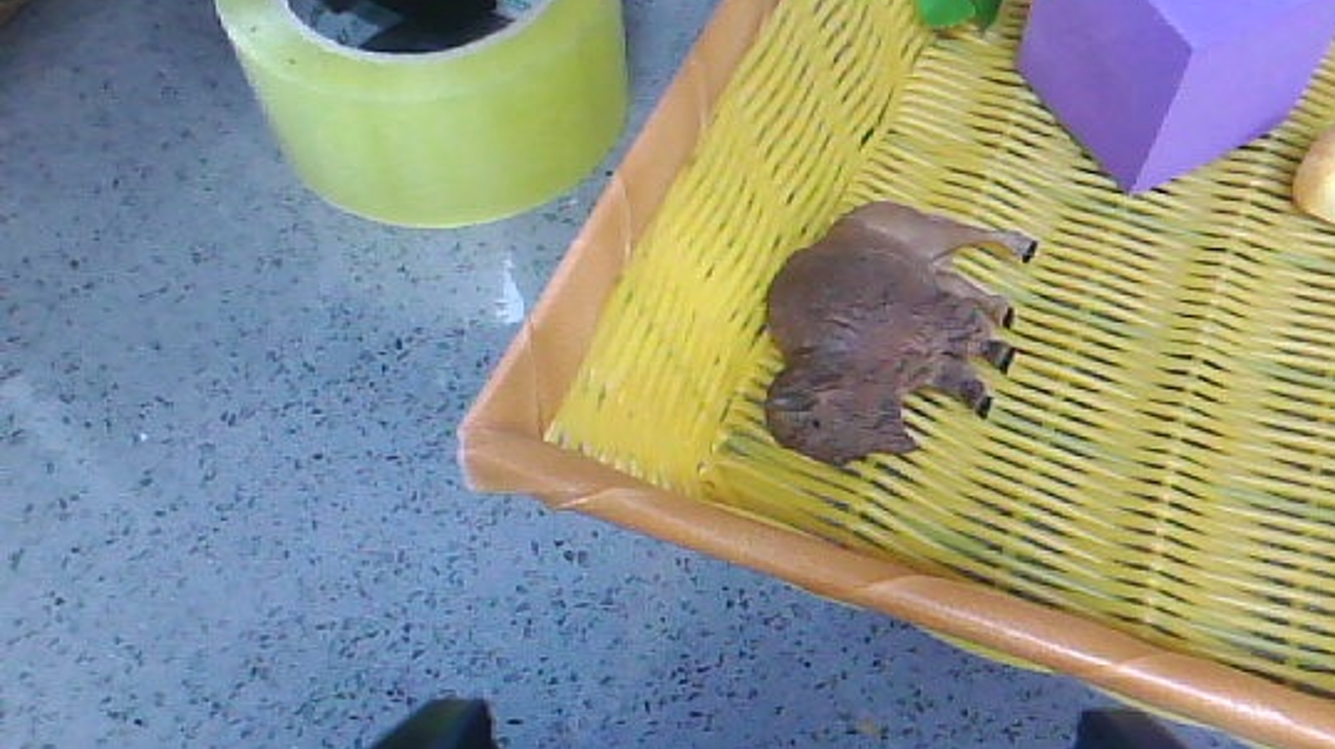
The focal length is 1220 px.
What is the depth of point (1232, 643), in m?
0.281
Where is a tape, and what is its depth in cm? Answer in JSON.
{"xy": [465, 135], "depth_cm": 33.1}
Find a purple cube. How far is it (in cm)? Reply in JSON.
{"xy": [1177, 38], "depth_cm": 31.4}
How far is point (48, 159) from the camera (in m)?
0.357
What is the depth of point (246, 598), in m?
0.294
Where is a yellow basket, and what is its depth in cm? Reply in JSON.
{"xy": [1217, 509], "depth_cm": 30.1}
